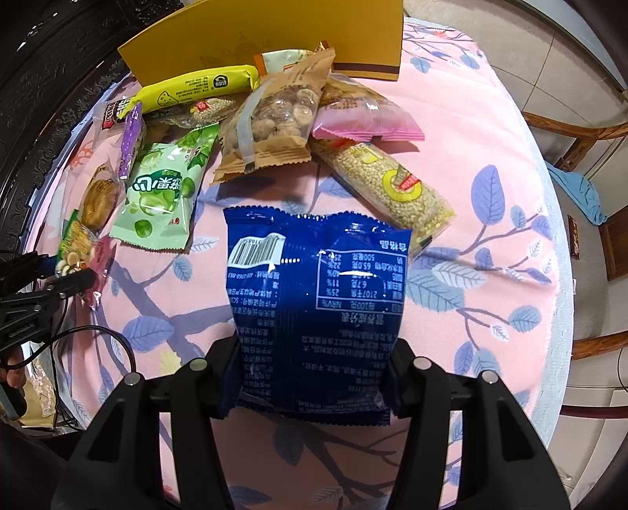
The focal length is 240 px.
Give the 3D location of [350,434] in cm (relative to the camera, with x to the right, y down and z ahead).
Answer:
(2.1, 9.7, 10.5)

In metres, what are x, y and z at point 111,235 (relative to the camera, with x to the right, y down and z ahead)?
(-0.169, -0.018, 0.153)

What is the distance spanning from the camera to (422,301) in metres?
0.12

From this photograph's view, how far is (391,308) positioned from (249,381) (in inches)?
2.65

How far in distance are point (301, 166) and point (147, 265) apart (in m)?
0.14

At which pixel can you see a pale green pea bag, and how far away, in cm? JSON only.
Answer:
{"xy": [161, 195], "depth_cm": 15.9}

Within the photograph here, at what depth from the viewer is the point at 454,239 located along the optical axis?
13.1cm

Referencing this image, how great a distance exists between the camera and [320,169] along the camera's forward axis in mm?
161

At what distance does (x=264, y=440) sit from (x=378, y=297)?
0.351 ft

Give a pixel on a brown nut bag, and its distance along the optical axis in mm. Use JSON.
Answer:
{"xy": [274, 117], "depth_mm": 112}

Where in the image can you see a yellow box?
[274, 35]

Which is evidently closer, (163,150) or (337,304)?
(337,304)

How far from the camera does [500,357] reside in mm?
103

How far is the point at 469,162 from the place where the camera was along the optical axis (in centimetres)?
14.8

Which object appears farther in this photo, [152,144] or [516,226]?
[152,144]

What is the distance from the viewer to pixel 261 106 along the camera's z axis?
0.373ft

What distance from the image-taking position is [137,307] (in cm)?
14.7

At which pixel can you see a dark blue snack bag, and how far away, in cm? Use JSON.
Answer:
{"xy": [318, 297], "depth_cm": 9.1}

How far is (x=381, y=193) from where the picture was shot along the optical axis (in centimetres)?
12.4

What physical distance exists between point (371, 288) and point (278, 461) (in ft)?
0.38

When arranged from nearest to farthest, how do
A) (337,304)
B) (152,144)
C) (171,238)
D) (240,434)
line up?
(337,304) → (240,434) → (171,238) → (152,144)

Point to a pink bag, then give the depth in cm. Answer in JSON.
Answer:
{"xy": [364, 121], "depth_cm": 12.8}

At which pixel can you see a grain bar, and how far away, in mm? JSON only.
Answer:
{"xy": [388, 184], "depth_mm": 121}
